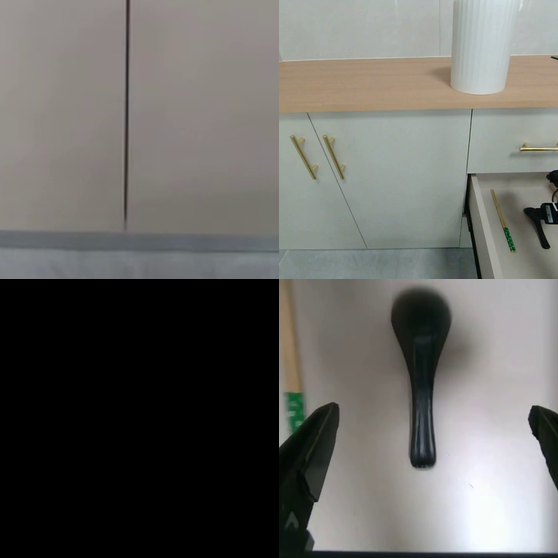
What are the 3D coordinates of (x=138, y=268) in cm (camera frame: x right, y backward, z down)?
(-0.3, -88.0, 18.4)

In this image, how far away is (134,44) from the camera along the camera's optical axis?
1.814 ft

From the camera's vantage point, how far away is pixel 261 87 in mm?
596

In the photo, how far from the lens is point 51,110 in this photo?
612 mm

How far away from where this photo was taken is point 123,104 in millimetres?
611

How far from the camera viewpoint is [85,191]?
715 mm

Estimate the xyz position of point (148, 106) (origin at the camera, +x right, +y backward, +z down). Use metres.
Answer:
(0.007, -0.611, -0.033)

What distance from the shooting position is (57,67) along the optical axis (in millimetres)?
570

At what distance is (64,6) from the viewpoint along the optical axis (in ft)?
1.705

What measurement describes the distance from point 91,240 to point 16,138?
0.292m

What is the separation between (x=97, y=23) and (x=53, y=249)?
17.92 inches

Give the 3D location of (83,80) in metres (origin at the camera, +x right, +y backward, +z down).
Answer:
(-0.054, -0.583, -0.057)

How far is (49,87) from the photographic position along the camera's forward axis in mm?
590

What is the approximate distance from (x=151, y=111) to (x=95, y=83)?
0.068m

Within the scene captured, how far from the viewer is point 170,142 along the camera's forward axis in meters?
0.653
